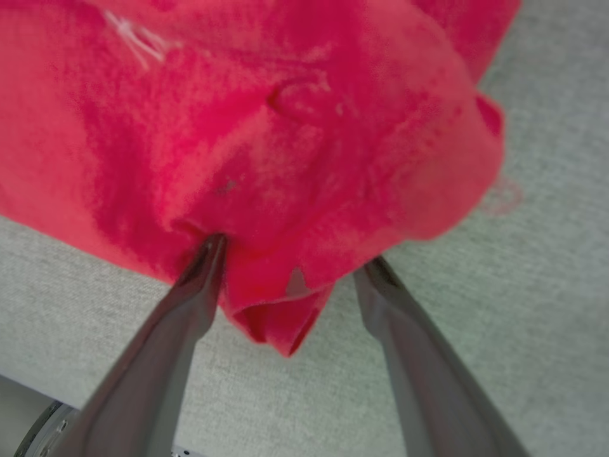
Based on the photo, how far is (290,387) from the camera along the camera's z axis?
0.100 metres

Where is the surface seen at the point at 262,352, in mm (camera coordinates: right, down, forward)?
(-13, 39, 97)

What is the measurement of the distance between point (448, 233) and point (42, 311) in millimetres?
134

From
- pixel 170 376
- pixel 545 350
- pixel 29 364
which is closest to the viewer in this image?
pixel 170 376

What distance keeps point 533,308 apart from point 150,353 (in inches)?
3.55

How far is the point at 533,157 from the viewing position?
0.066 m

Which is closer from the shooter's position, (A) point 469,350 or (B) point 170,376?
(B) point 170,376

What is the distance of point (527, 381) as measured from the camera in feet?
0.289

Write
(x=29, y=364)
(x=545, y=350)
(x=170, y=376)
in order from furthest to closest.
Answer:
1. (x=29, y=364)
2. (x=545, y=350)
3. (x=170, y=376)

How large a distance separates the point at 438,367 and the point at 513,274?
31 millimetres

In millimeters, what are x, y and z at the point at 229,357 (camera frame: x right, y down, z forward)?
(-24, 42, 99)

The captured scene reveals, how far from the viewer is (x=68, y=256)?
0.305 ft

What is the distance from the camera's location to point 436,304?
0.270 ft

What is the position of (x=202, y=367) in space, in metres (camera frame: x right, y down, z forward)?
(-0.035, 0.047, 0.102)

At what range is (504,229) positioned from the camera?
0.238ft

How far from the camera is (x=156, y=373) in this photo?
2.36 inches

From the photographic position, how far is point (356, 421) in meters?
0.103

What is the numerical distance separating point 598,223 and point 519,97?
0.112 feet

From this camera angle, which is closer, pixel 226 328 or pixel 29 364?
pixel 226 328

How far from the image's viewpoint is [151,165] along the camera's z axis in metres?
0.081

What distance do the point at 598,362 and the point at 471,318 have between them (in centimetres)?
3.7

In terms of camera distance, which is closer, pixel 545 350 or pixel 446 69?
pixel 446 69

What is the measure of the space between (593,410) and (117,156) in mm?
152
